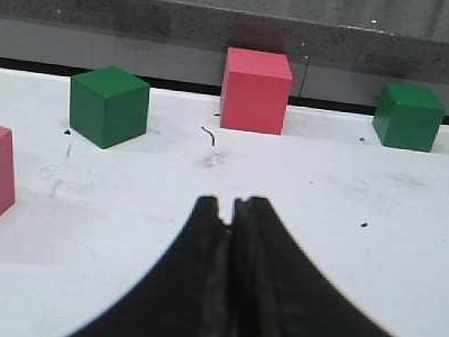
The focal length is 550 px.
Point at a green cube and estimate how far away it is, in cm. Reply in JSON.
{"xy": [109, 99], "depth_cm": 44.0}
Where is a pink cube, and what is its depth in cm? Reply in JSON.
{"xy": [256, 79], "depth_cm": 49.8}
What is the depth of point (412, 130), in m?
0.53
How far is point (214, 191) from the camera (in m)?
0.43
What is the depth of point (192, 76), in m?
0.58
